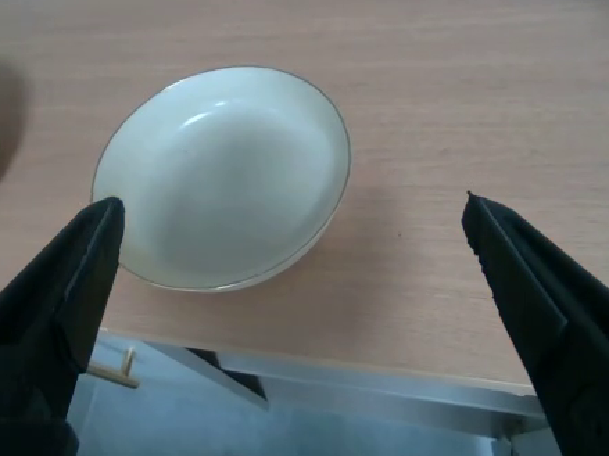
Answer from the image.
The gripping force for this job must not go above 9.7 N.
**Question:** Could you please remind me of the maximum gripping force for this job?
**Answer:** The maximum gripping force is 9.7 N.

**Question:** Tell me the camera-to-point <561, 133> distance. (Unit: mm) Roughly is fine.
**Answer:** 252 mm

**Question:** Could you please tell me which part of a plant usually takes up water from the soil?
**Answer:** The roots usually take up water from the soil.

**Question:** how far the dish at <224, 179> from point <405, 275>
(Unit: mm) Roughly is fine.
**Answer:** 120 mm

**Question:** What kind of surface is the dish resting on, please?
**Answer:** A light wood-grain tabletop or counter

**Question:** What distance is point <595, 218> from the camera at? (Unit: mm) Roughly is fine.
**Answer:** 229 mm

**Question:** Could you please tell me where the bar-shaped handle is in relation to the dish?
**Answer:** The handle is below the dish, towards the lower left of the photo.

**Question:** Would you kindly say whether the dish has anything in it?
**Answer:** The dish is empty.

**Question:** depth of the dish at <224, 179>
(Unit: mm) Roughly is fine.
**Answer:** 272 mm

